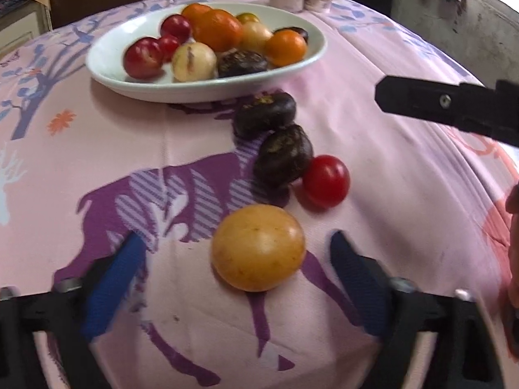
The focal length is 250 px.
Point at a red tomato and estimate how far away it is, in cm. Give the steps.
Location: (326, 179)
Edges: (313, 203), (340, 160)
Span in pixels = sqrt((340 - 313)^2 + (203 - 160)^2) = 51 px
Physical span ≈ 2.9 cm
Depth = focal length * physical span / span in pixels = 250 * 2.9 / 51 = 14.2 cm
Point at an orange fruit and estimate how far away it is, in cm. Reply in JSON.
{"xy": [217, 29], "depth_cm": 19.9}
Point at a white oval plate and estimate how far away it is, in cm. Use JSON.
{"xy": [104, 57], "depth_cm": 23.2}
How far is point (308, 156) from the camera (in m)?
0.132
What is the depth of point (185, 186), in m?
0.154
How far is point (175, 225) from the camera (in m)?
0.138
